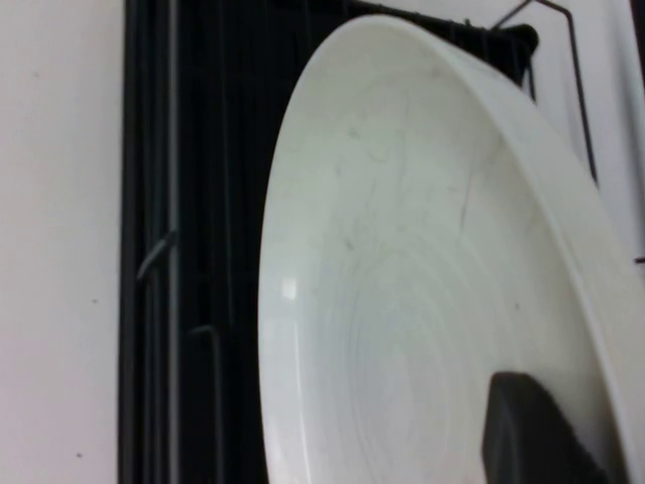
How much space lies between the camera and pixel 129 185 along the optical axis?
1.137 ft

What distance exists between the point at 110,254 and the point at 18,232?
0.05m

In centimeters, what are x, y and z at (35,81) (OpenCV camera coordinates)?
(-15.9, -9.7, 34.4)

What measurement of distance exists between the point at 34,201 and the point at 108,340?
0.09 meters

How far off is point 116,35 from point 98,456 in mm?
241

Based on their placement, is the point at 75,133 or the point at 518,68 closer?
the point at 75,133

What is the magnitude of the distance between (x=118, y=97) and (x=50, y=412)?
0.18m

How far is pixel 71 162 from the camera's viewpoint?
34.4 cm

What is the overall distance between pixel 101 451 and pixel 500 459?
27.1 centimetres

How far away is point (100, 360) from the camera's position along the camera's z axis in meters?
0.33

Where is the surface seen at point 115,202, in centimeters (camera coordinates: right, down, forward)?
(-11.7, -3.0, 35.0)

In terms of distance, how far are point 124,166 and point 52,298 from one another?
84 millimetres

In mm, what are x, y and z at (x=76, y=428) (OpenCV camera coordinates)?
(-127, 90, 321)

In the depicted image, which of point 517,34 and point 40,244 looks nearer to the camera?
point 40,244

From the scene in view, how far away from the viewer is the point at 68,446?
12.52 inches

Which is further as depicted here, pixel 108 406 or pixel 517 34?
pixel 517 34

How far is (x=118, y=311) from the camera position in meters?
0.34

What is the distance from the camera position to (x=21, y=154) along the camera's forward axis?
33.4cm

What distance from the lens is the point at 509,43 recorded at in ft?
1.60

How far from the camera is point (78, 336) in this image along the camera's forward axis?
1.080ft

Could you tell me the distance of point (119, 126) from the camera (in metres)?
0.36
